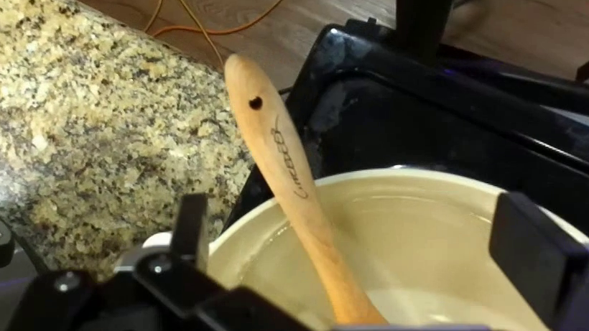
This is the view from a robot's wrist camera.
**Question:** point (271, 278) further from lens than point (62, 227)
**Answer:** no

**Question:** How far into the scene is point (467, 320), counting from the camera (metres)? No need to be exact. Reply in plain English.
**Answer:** The camera's distance to point (467, 320) comes out to 0.33 m.

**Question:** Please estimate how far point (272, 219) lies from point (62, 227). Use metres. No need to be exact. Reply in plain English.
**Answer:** The segment joining point (272, 219) and point (62, 227) has a length of 0.29 m.

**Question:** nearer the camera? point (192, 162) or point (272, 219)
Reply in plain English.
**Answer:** From the camera's viewpoint, the closer of point (192, 162) and point (272, 219) is point (272, 219).

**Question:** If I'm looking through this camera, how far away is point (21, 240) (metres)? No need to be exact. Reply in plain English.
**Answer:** Point (21, 240) has a depth from the camera of 0.45 m.

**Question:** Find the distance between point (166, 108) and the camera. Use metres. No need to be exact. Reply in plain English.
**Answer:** The range from the camera to point (166, 108) is 0.46 m.

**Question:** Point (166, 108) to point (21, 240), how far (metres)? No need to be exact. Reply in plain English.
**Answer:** The estimated distance from point (21, 240) to point (166, 108) is 0.17 m.

